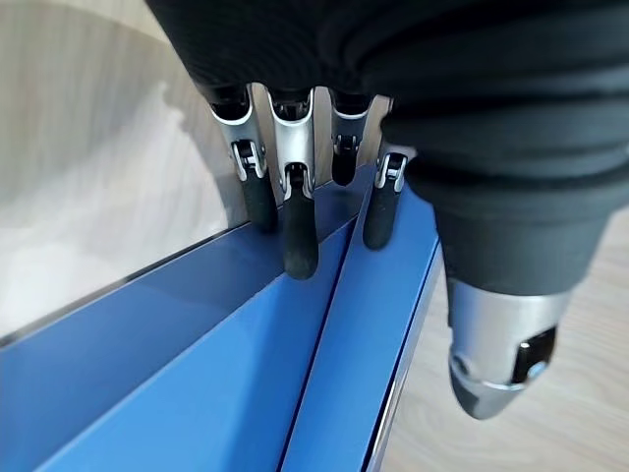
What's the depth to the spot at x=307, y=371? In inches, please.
approximately 7 inches
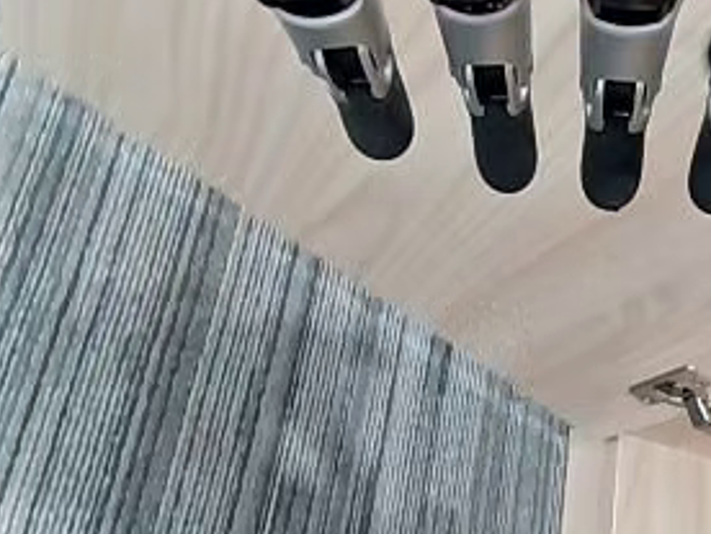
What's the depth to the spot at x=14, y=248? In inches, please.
approximately 20 inches
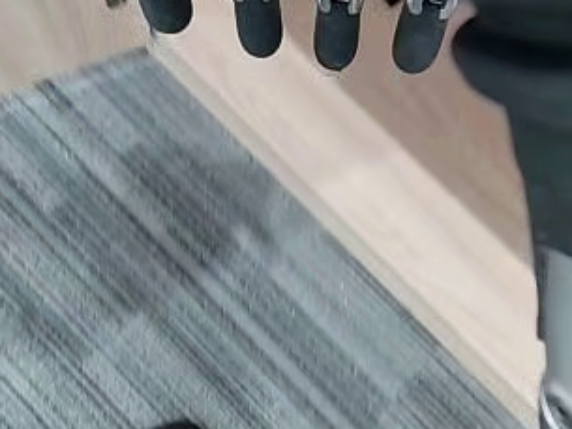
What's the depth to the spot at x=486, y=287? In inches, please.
approximately 24 inches
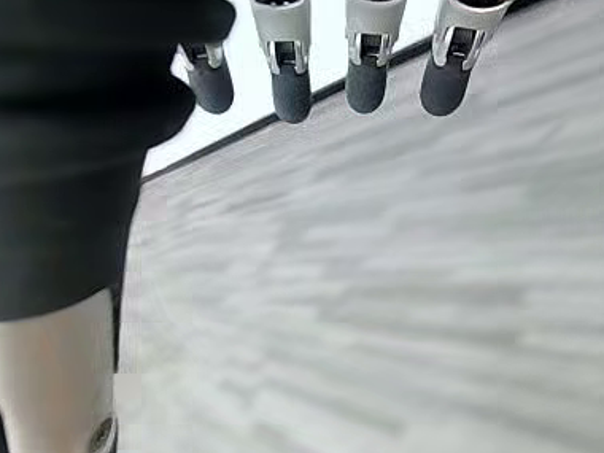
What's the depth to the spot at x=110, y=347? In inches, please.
approximately 4 inches
